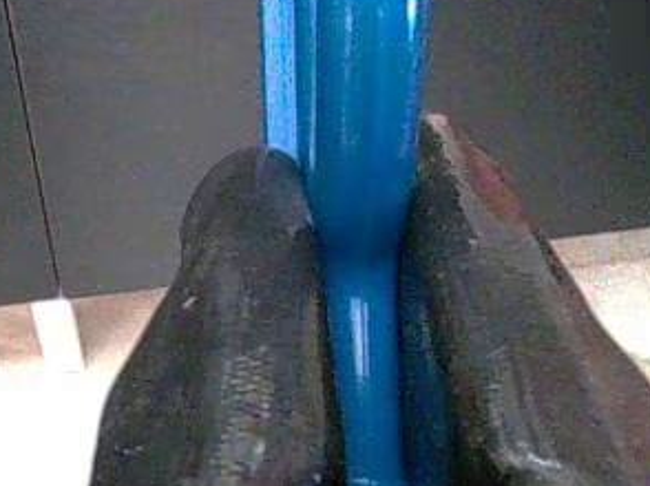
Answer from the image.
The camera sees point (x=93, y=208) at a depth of 66.5 centimetres.
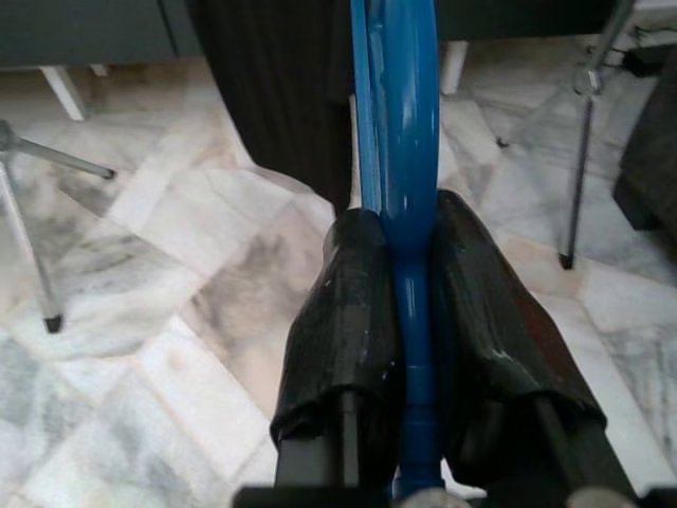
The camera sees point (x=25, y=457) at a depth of 73.1 centimetres.
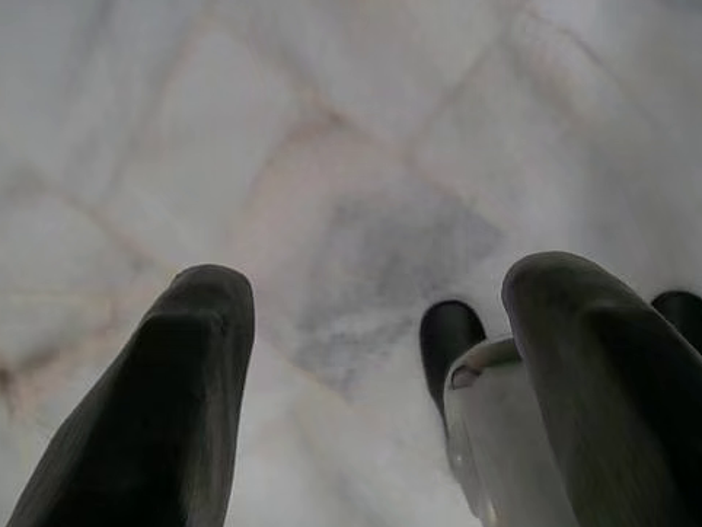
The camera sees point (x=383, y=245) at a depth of 63.7 centimetres.
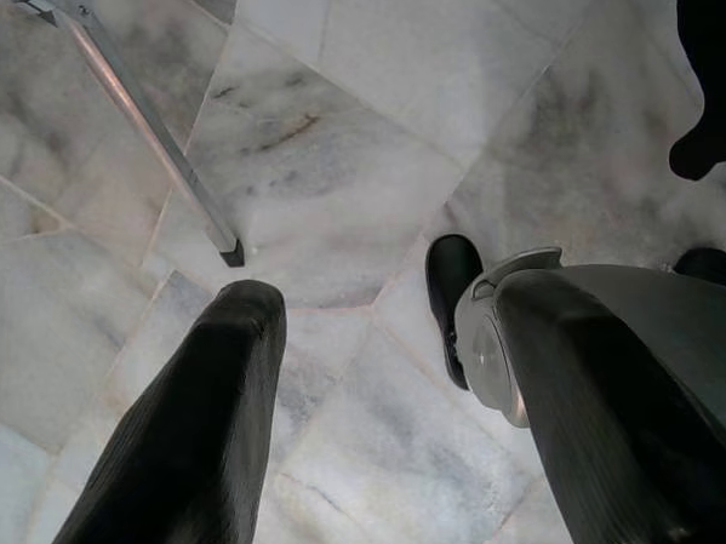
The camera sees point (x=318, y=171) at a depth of 63.5 centimetres.
